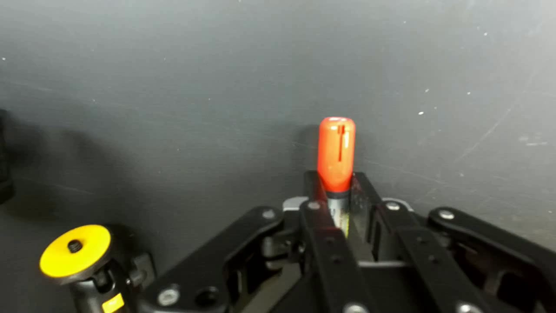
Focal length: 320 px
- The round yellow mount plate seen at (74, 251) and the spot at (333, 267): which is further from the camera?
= round yellow mount plate seen at (74, 251)
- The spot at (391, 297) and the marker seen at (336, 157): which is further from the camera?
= marker seen at (336, 157)
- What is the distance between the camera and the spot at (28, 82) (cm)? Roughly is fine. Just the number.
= 18
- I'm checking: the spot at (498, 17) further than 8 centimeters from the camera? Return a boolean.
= true
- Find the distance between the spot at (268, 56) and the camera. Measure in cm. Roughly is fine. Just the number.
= 18
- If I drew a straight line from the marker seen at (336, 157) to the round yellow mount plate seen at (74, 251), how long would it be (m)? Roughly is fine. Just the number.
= 0.14
